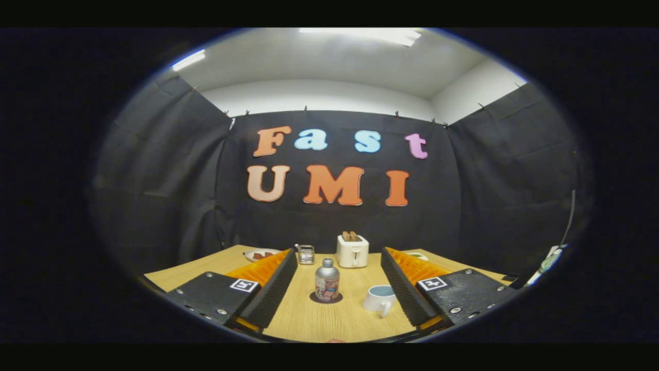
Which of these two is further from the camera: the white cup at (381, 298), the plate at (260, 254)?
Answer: plate
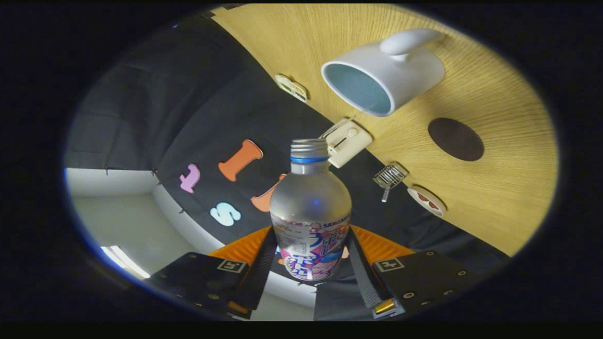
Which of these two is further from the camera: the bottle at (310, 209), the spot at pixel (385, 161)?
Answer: spot at pixel (385, 161)
